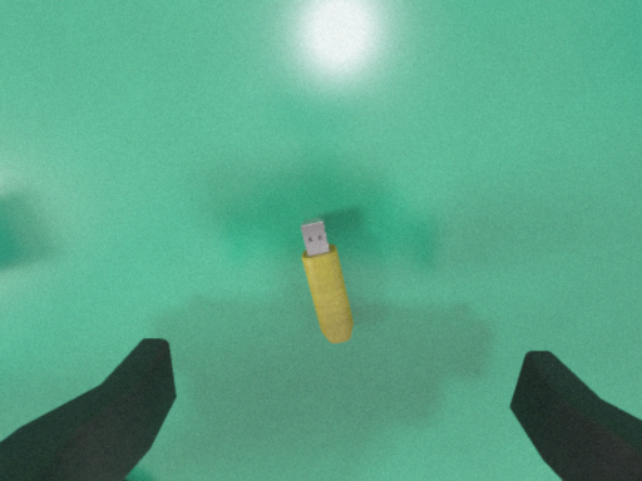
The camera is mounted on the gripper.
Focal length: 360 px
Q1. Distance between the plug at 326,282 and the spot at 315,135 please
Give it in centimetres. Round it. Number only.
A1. 5

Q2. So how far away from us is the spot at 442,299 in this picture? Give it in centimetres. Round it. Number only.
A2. 15

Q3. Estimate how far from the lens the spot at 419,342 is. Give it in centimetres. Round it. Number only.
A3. 16

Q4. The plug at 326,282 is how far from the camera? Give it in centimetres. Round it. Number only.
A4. 13

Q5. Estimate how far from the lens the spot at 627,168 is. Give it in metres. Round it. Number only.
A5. 0.13

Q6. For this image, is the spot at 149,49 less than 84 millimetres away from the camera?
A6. no

